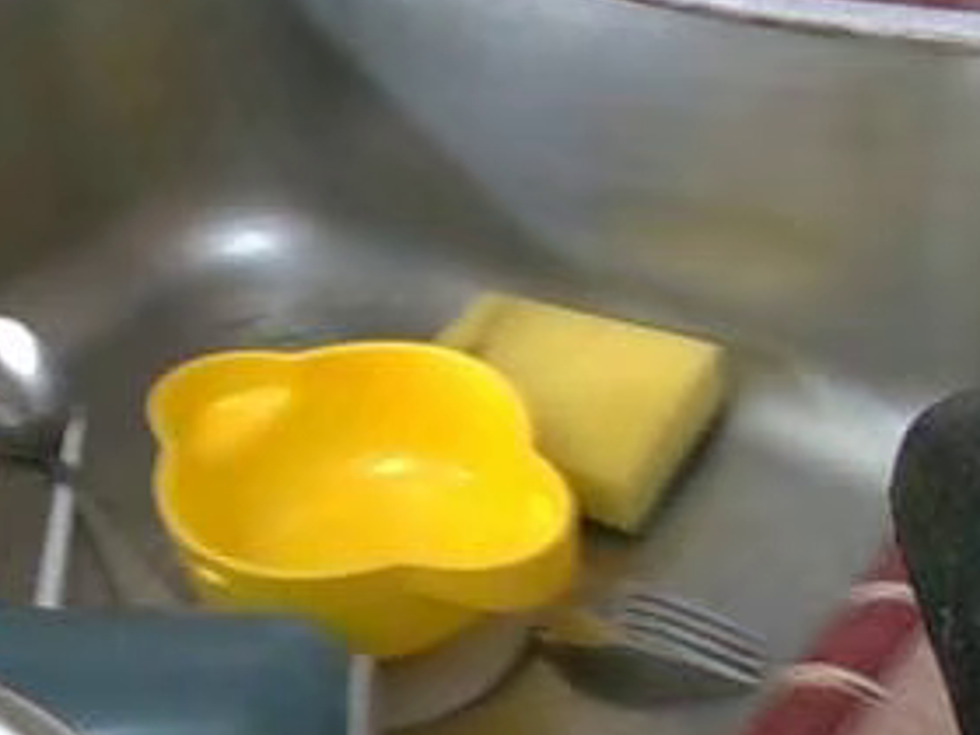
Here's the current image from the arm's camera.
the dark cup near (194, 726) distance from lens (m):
0.296
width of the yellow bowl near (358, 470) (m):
0.112
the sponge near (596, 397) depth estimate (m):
0.443
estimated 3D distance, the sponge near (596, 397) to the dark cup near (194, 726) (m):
0.195
